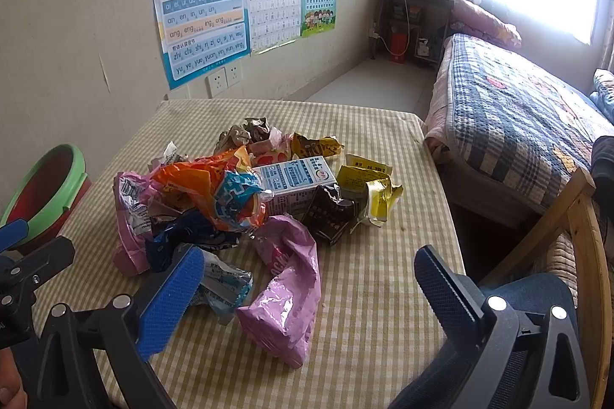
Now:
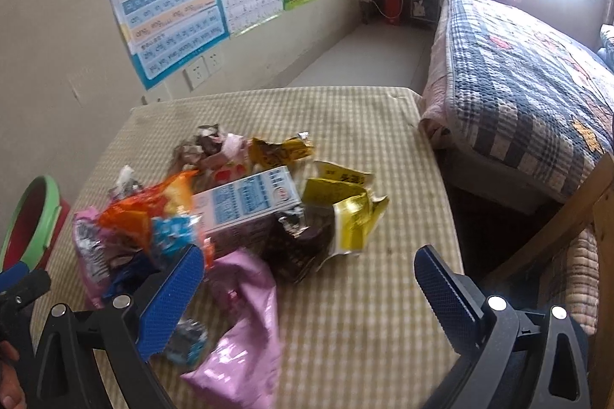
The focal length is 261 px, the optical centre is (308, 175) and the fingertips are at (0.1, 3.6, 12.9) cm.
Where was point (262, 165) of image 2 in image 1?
[298, 156]
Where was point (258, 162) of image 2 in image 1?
[295, 153]
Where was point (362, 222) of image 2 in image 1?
[385, 198]
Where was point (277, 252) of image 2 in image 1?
[315, 220]
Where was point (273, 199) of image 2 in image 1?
[315, 177]
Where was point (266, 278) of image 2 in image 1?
[307, 237]
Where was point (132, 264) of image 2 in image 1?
[180, 220]
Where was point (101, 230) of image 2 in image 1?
[146, 189]
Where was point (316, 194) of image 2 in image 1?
[347, 179]
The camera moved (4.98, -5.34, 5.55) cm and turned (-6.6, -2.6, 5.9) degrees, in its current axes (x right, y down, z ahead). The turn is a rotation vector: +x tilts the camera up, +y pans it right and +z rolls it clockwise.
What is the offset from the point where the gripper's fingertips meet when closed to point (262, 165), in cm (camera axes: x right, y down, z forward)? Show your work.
Match in image 1: (298, 156)
Lens distortion: small
Corrected for the turn = (298, 156) rotated by (6.6, 2.6, -5.9) degrees = (306, 126)
Disparity in x = 306 - 262 = 44 px
Pixels from centre = 306 - 308 = -2 px
Depth = (focal length * move right - pixels from centre * move ahead) / disparity = (261 * 4.98 - (-2) * 5.55) / 44 = (1299.78 - (-11.1)) / 44 = 1310.88 / 44 = 29.8 cm
Right of the camera ≈ -5.4 cm
Down from the camera ≈ -1.2 cm
Offset = (right, down, depth) - fingertips = (-5.4, -1.2, 29.8) - (0.1, 3.6, 12.9) = (-5.5, -4.8, 16.9) cm
Between the fingers? no
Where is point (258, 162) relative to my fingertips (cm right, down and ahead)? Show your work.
Match in image 1: (295, 153)
Lens distortion: small
Corrected for the turn = (295, 153) rotated by (6.6, 2.6, -5.9) degrees = (303, 123)
Disparity in x = 303 - 258 = 45 px
Pixels from centre = 303 - 308 = -5 px
Depth = (focal length * move right - pixels from centre * move ahead) / disparity = (261 * 4.98 - (-5) * 5.55) / 45 = (1299.78 - (-27.75)) / 45 = 1327.53 / 45 = 29.5 cm
Right of the camera ≈ -5.8 cm
Down from the camera ≈ -1.6 cm
Offset = (right, down, depth) - fingertips = (-5.8, -1.6, 29.5) - (0.1, 3.6, 12.9) = (-5.9, -5.2, 16.6) cm
Between the fingers? no
